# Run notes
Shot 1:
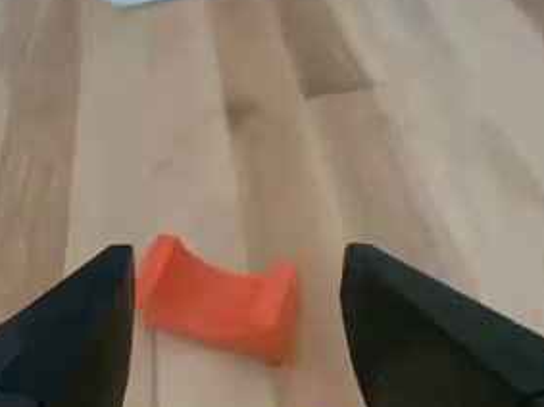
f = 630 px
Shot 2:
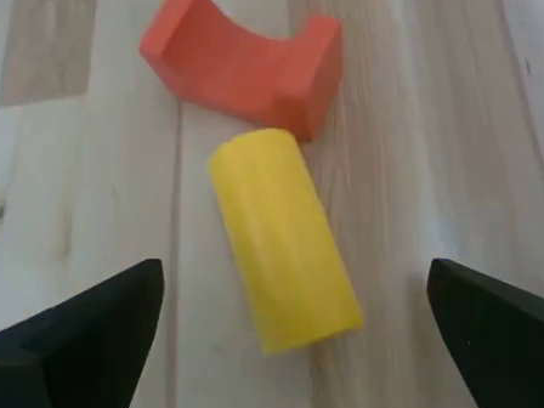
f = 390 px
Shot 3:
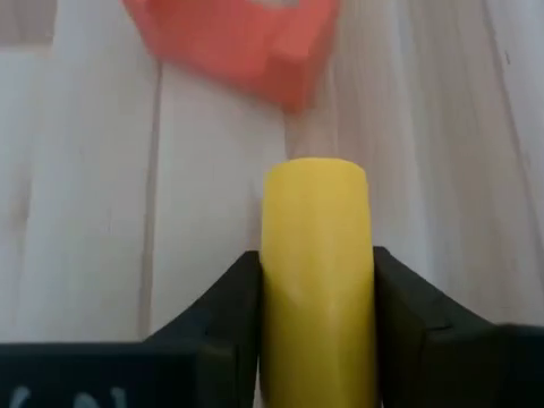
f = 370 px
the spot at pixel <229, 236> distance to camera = 11.2 centimetres
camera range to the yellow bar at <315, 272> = 8.3 centimetres
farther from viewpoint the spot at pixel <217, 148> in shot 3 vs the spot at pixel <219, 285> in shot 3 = The spot at pixel <217, 148> in shot 3
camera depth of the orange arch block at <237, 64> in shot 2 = 13.3 centimetres
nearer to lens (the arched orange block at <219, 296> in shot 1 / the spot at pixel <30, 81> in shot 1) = The arched orange block at <219, 296> in shot 1
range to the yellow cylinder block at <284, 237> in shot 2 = 10.3 centimetres
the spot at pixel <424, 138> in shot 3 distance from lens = 11.7 centimetres
